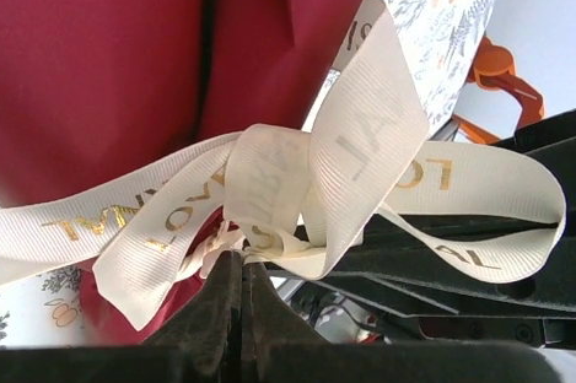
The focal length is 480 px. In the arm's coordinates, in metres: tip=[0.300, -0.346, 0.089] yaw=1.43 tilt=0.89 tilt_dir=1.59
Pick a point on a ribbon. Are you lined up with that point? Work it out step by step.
Ribbon: at (279, 184)
Where the gripper would land, going straight down: (201, 238)
Gap right in the image ~ 0.013 m
Gap up in the image ~ 0.025 m
Image right, in the arm's axes = (cos(yaw), sin(yaw)) = (cos(1.43), sin(1.43)) = (0.140, 0.990)
Image up, in the arm's axes = (-sin(yaw), cos(yaw)) = (-0.990, 0.140)
Move = gap right * image right + gap up * image up = 0.013 * (0.140, 0.990) + 0.025 * (-0.990, 0.140) = (-0.023, 0.016) m
New position = tip + move = (0.300, -0.346) + (-0.023, 0.016) = (0.277, -0.330) m
Distance to move = sqrt((-0.023)**2 + 0.016**2) = 0.028 m
Lined up (within 0.02 m)? 0.028 >= 0.02, so no
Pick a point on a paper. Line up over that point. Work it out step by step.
Paper: at (82, 31)
Where the gripper would land, going straight down: (201, 238)
Gap right in the image ~ -0.017 m
Gap up in the image ~ 0.070 m
Image right, in the arm's axes = (cos(yaw), sin(yaw)) = (cos(1.43), sin(1.43)) = (0.140, 0.990)
Image up, in the arm's axes = (-sin(yaw), cos(yaw)) = (-0.990, 0.140)
Move = gap right * image right + gap up * image up = -0.017 * (0.140, 0.990) + 0.070 * (-0.990, 0.140) = (-0.072, -0.007) m
New position = tip + move = (0.300, -0.346) + (-0.072, -0.007) = (0.228, -0.353) m
Distance to move = sqrt((-0.072)**2 + (-0.007)**2) = 0.072 m
Lined up before moving (within 0.02 m)? 0.072 >= 0.02, so no
